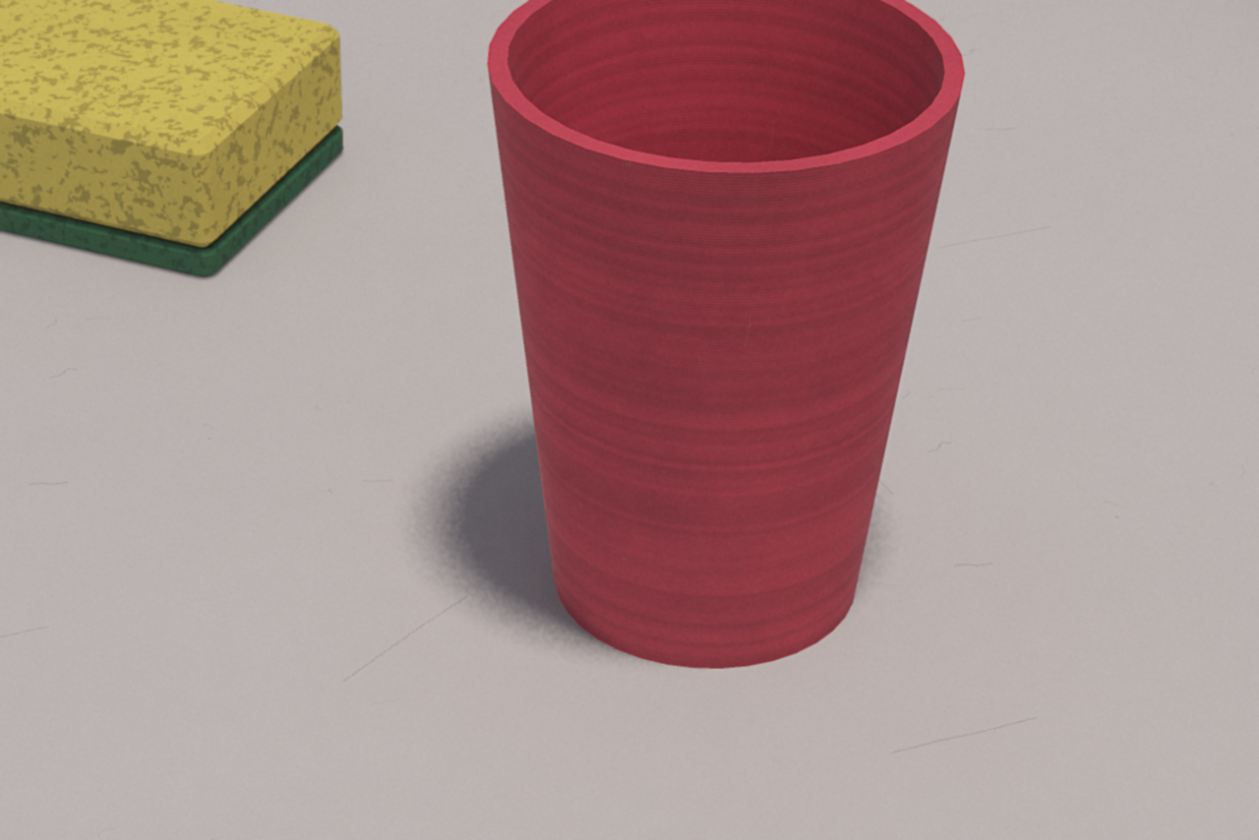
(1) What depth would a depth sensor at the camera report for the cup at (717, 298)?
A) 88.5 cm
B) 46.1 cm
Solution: B) 46.1 cm
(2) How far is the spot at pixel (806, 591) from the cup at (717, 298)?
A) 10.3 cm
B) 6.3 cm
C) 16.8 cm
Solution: B) 6.3 cm
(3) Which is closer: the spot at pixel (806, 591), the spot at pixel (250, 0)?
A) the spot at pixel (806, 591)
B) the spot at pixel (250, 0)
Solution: A) the spot at pixel (806, 591)
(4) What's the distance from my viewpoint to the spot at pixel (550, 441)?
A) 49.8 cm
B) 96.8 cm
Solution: A) 49.8 cm
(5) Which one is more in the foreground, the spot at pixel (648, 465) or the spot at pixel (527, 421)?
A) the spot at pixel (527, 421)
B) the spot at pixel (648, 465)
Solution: B) the spot at pixel (648, 465)
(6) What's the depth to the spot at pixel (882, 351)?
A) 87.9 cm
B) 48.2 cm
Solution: B) 48.2 cm
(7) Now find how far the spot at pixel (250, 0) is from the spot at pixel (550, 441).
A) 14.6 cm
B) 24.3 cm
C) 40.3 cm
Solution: B) 24.3 cm
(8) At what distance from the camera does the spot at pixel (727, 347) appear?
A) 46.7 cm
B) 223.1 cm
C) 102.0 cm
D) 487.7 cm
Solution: A) 46.7 cm
